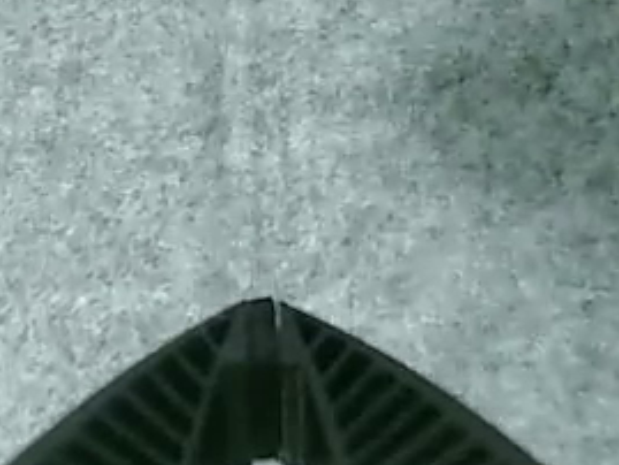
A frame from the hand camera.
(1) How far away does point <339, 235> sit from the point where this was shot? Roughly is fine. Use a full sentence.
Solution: In this image, the depth of point <339, 235> is roughly 19 cm.
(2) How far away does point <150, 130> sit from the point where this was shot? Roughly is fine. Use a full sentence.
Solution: In this image, the depth of point <150, 130> is roughly 19 cm.
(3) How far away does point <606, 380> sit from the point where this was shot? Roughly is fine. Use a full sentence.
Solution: In this image, the depth of point <606, 380> is roughly 18 cm.
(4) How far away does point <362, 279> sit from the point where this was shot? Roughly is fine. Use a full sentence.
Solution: In this image, the depth of point <362, 279> is roughly 19 cm.
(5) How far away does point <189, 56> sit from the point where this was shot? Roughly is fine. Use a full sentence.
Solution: In this image, the depth of point <189, 56> is roughly 19 cm.
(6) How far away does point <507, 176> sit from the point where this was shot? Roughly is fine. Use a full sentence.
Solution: In this image, the depth of point <507, 176> is roughly 18 cm.
